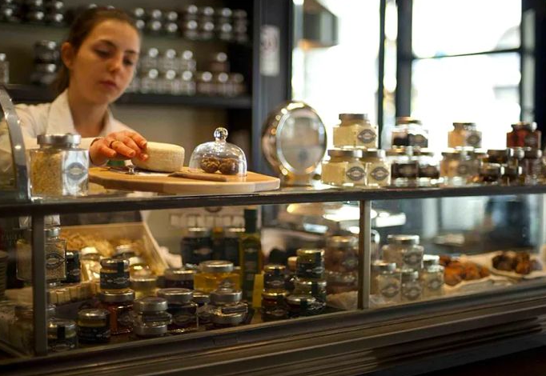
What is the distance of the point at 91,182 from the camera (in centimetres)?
162

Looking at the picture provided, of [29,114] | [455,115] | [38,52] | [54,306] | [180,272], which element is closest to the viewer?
[54,306]

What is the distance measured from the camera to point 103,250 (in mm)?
2121

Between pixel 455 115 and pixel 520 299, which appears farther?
pixel 455 115

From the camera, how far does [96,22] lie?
3200 millimetres

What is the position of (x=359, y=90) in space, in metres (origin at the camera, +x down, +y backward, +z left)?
(-0.69, -5.67, -0.61)

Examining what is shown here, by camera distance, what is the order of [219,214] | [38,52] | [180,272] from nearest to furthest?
[180,272] < [219,214] < [38,52]

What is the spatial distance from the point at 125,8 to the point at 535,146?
117 inches

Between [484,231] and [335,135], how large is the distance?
0.71 metres

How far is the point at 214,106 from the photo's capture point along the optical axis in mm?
4749

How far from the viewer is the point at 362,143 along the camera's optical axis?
2.04 metres

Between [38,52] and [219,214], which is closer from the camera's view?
[219,214]

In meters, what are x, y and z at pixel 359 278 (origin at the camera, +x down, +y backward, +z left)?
(0.21, -1.84, -0.20)

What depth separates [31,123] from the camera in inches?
121

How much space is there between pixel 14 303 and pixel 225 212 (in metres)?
0.88

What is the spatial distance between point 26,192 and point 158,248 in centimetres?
86

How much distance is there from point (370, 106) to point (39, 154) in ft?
14.0

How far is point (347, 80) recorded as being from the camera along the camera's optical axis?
18.8ft

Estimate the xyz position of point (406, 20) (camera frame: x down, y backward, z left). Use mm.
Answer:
(-1136, -5383, -903)

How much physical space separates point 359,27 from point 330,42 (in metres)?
0.24

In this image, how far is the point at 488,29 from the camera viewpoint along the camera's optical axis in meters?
5.06

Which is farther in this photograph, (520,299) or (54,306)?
(520,299)

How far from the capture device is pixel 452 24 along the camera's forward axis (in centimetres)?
529
